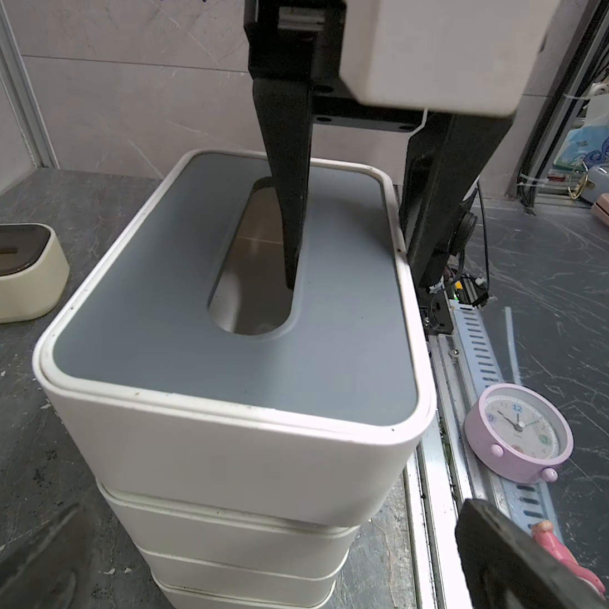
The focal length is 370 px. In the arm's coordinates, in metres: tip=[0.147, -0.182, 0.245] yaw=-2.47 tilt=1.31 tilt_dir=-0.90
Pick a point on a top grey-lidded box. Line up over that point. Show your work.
Top grey-lidded box: pixel (150, 340)
Where the gripper would land: below the picture
Error right in the picture ~ -0.039 m
Error up in the picture ~ 0.044 m
Picture right, in the arm's axes = (cos(yaw), sin(yaw)) = (cos(-2.47), sin(-2.47)) = (-0.783, -0.622)
Picture up, in the arm's axes = (-sin(yaw), cos(yaw)) = (0.622, -0.783)
Move = error right * picture right + error up * picture up = -0.039 * (-0.783, -0.622) + 0.044 * (0.622, -0.783) = (0.058, -0.010) m
Goal = tip + move = (0.147, -0.182) + (0.058, -0.010) = (0.205, -0.192) m
Distance to move = sqrt(0.058**2 + (-0.010)**2) = 0.059 m
Lined up before the move (within 0.02 m)? 0.059 >= 0.02, so no
